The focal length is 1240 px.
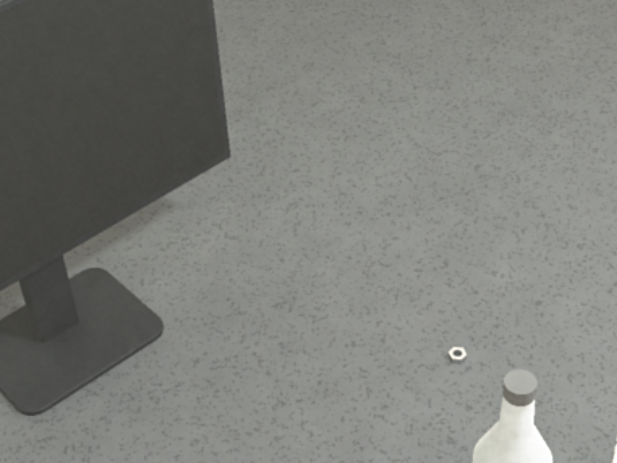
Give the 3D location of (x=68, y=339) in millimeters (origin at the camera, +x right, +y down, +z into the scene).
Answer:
(-311, 140, 1596)

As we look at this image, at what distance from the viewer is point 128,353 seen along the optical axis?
1576 millimetres

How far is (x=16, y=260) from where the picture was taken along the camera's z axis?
1.473m

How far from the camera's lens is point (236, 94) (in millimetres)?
1987

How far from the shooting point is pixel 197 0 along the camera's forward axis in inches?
57.67

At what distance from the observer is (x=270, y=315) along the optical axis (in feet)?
5.333

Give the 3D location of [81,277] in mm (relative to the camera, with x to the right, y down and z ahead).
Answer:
(-309, 63, 1679)

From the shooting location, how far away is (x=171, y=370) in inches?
61.53

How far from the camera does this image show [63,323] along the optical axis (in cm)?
160.0

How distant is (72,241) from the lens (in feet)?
4.991

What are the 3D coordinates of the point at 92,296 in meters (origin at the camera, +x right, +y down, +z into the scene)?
(-0.289, 0.087, 1.652)

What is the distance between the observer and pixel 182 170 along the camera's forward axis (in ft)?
5.232
